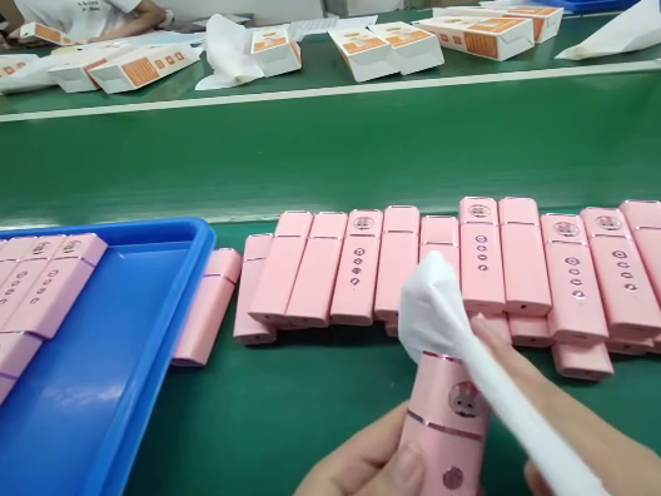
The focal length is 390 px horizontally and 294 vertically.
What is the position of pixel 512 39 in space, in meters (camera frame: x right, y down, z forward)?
(0.339, -0.509, 0.628)

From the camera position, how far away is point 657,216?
0.29m

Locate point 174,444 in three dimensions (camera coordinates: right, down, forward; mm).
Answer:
(-100, 162, 300)

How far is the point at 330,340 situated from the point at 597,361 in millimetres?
178

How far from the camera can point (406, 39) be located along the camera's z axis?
0.63 metres

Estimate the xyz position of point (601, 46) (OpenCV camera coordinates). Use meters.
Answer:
(0.470, -0.456, 0.582)

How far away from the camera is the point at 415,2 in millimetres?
2458

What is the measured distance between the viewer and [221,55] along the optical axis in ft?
2.44

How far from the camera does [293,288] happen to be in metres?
0.30

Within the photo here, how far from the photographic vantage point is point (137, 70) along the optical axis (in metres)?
0.76

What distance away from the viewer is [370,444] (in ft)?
0.69

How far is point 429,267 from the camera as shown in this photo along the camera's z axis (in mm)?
220

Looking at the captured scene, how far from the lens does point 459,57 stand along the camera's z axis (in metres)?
0.72
